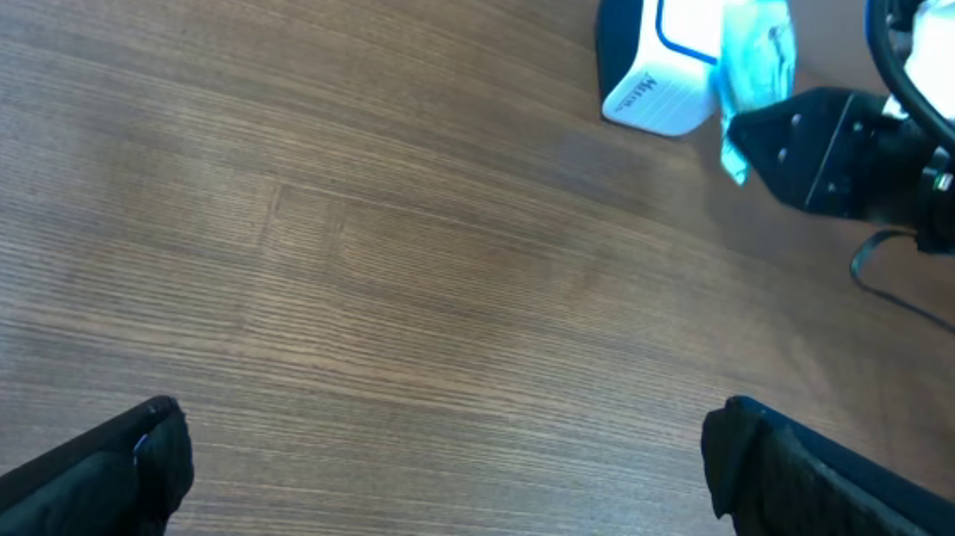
what is distance of the crinkled packet at (754, 70) to the camera
Use centimeters. Roughly is fine.
About 36 cm
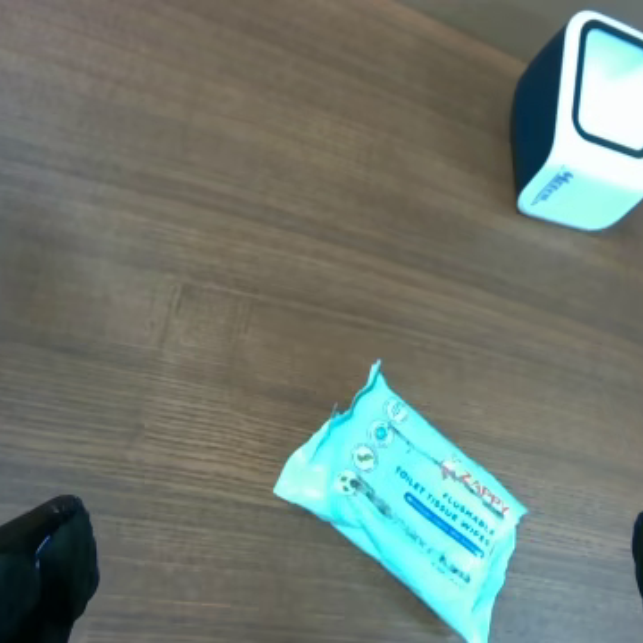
what is distance of the crinkled packet at (383, 479) to the camera
Use centimeters. Roughly is fine.
About 28 cm
